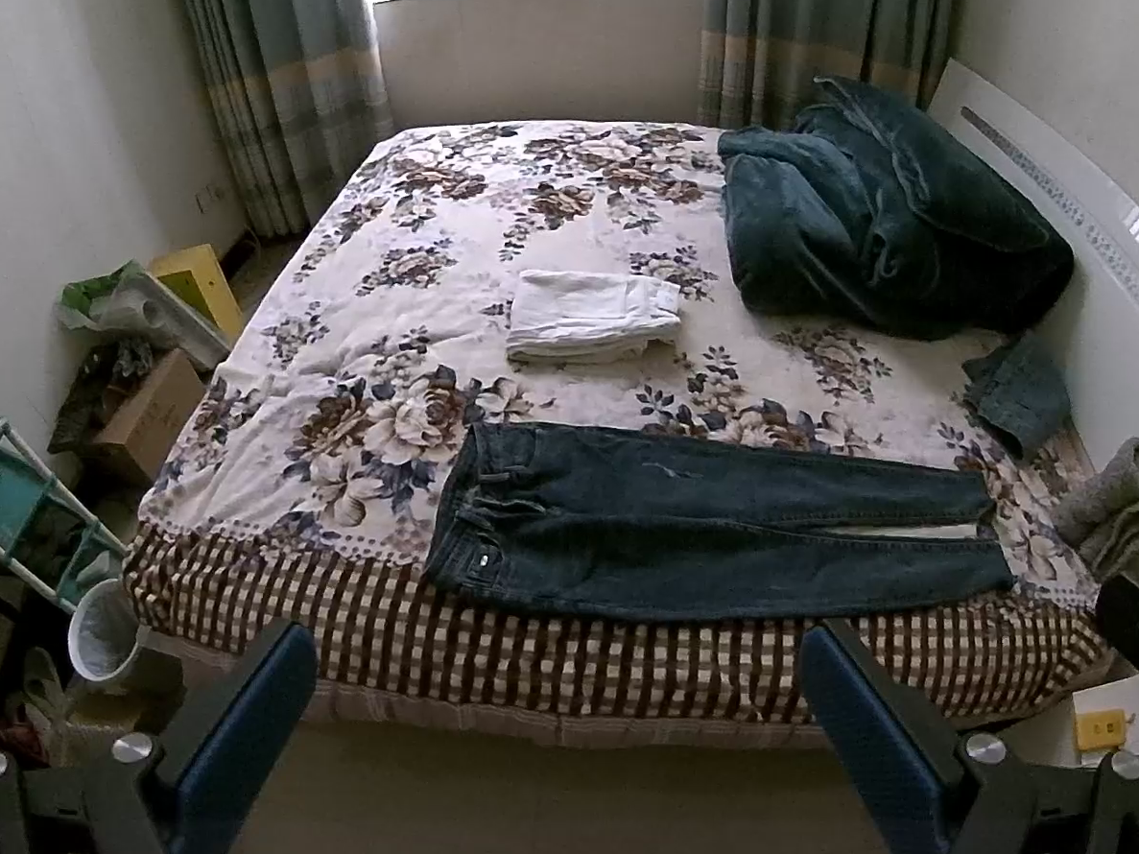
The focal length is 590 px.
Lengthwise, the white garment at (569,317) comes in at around 12 inches.
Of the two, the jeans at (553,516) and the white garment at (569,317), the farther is the white garment.
